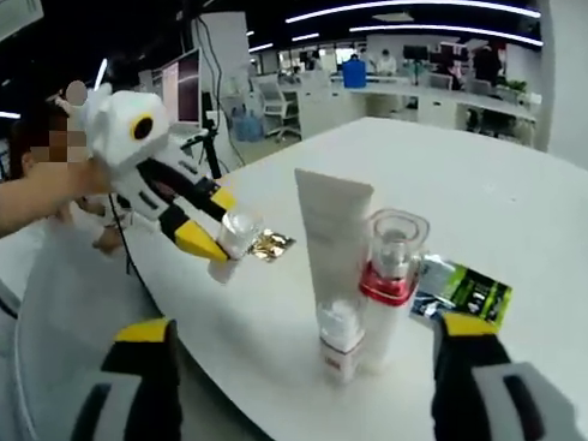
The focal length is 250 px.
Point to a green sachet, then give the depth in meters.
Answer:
(465, 295), 0.256 meters

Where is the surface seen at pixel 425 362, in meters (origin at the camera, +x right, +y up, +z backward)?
(0.132, -0.149, -0.204)

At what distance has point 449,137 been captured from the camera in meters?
0.78

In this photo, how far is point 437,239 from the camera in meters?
0.36

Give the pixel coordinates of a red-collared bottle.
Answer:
[388, 275]

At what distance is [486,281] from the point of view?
10.26 inches

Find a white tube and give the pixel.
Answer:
[330,226]

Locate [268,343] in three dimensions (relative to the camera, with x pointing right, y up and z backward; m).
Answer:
(-0.030, -0.138, -0.260)

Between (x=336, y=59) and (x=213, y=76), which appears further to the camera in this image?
(x=336, y=59)

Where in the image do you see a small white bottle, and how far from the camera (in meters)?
[341, 343], 0.157 meters

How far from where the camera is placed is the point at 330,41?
436.7 cm

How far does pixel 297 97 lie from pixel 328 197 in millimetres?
3411

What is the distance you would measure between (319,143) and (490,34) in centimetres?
523.7

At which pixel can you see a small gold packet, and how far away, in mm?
(273, 244), 411 mm

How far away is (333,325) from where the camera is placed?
0.15 m

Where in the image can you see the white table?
(547,220)

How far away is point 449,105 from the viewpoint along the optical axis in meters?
1.75

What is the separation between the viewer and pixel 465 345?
0.07 meters

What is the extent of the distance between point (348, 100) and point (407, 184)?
7.591 ft

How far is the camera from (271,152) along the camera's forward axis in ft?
9.87

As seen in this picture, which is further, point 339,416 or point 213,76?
point 213,76

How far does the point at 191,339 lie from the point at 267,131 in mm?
3547

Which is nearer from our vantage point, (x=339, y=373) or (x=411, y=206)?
(x=339, y=373)
